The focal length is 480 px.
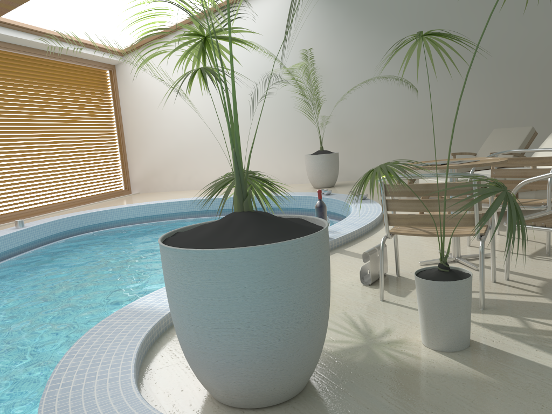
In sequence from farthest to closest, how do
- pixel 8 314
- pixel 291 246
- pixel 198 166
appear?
pixel 198 166
pixel 8 314
pixel 291 246

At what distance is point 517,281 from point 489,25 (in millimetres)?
7487

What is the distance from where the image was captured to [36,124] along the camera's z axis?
900cm

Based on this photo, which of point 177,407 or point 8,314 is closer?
point 177,407

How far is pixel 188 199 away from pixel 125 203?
177 centimetres

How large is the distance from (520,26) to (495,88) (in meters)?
1.15

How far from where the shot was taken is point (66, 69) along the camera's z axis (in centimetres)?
982

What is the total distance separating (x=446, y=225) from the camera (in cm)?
266

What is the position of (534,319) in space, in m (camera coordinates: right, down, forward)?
(1.27, 0.55, 2.35)

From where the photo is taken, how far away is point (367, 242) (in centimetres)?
431

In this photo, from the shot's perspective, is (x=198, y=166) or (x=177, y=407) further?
(x=198, y=166)

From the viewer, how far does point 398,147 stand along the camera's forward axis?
380 inches

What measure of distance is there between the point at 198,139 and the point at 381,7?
4.72 metres

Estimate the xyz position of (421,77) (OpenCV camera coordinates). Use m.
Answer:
(2.83, -2.52, 9.33)

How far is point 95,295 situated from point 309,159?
5485 mm

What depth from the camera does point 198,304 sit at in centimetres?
162

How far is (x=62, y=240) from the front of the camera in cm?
732

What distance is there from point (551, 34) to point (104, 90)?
924 centimetres

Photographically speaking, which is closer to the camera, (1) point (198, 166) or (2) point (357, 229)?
(2) point (357, 229)

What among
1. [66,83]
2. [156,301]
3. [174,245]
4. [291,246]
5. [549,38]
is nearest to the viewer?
[291,246]

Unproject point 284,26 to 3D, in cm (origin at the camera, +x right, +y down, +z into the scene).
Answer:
(17, -374, 988)

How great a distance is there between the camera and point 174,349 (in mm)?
2365

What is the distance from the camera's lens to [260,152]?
10457 mm
